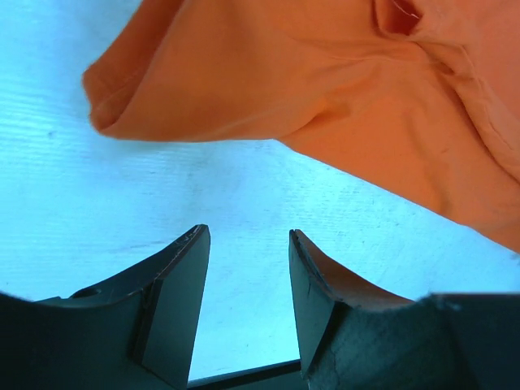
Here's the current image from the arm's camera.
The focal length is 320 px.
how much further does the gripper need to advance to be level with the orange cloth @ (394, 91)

11.8 cm

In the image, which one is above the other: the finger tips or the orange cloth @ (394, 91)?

the orange cloth @ (394, 91)

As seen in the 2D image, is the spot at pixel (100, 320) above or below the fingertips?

below

